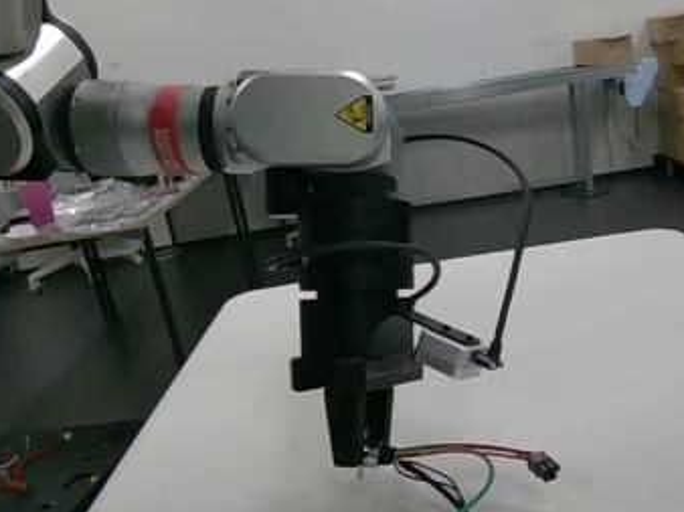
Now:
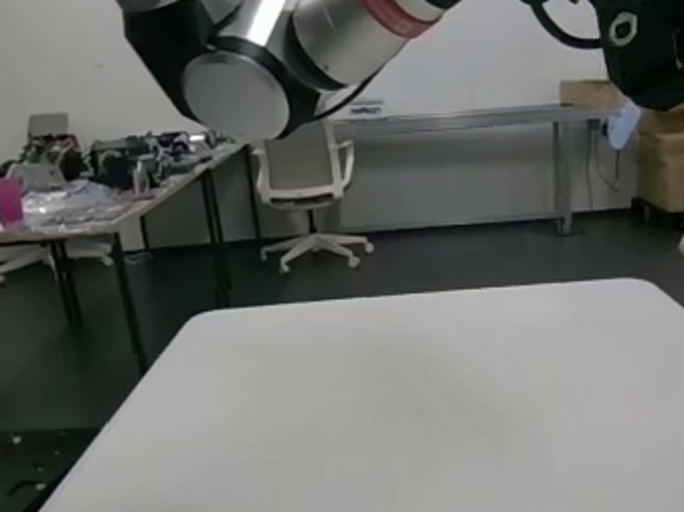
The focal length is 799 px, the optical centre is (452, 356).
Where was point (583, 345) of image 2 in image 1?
[615, 295]
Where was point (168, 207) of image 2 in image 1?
[193, 200]
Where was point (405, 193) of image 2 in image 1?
[425, 168]
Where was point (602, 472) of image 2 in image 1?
[642, 412]
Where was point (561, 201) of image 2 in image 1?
[582, 164]
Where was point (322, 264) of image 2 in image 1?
hidden
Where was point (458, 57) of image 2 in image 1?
[468, 26]
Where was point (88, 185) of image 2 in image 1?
[114, 183]
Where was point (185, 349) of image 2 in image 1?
[225, 329]
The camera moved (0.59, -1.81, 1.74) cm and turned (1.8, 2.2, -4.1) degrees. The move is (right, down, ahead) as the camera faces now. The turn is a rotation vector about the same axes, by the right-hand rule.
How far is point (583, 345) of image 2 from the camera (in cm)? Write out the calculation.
Match in image 1: (615, 295)
Lens distortion: small
Without the rotation = (615, 295) rotated by (-1.8, -2.2, 4.1) degrees = (586, 331)
Shift in y = 331 − 345 = -14 px
Pixels from centre = 331 − 356 = -25 px
Depth = (focal length × move down − pixels from centre × move ahead) / shift = (799 × (-1.81) − (-25) × 1.74) / (-14) = (-1446.19 − (-43.5)) / (-14) = -1402.69 / (-14) = 100.2 cm
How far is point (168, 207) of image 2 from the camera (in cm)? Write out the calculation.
Match in image 1: (193, 200)
Lens distortion: small
Without the rotation = (193, 200) rotated by (-1.8, -2.2, 4.1) degrees = (171, 205)
Shift in x = 171 − 168 = 3 px, too small to triangulate
Depth ≈ 513.9 cm
